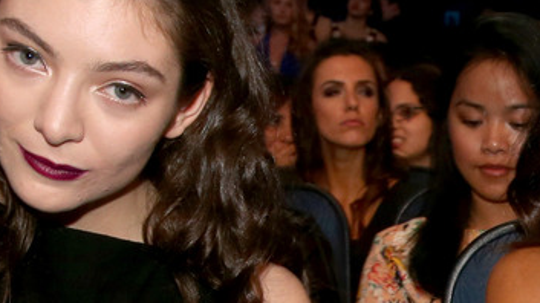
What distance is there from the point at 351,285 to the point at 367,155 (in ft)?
3.64

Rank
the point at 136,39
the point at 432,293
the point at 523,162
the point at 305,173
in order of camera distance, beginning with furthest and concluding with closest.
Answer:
1. the point at 305,173
2. the point at 432,293
3. the point at 523,162
4. the point at 136,39

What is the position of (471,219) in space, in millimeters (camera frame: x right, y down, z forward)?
(518, 175, 2931)

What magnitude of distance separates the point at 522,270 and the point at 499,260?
0.19 feet

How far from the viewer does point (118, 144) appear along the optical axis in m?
1.66

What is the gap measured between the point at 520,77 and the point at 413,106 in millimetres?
1843

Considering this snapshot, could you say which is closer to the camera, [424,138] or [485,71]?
[485,71]

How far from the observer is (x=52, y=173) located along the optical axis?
1652mm

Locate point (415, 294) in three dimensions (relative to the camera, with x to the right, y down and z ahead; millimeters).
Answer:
(358, 353, 2821)

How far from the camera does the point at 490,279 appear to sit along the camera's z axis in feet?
6.17

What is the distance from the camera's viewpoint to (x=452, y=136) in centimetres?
295

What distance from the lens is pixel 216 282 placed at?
1838mm

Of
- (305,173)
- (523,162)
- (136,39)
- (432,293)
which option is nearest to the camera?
(136,39)

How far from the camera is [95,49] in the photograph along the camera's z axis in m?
1.62

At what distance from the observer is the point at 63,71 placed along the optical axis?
1625 mm

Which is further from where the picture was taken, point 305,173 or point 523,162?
point 305,173

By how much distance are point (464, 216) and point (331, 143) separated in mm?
1575

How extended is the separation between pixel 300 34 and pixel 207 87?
13.4 ft

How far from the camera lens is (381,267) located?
9.60 ft

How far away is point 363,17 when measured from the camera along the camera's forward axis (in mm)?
6586

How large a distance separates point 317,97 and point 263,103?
8.72ft

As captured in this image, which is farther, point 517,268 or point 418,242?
point 418,242

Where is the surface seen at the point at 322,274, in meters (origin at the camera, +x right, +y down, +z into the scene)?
(0.14, 0.32, 2.99)
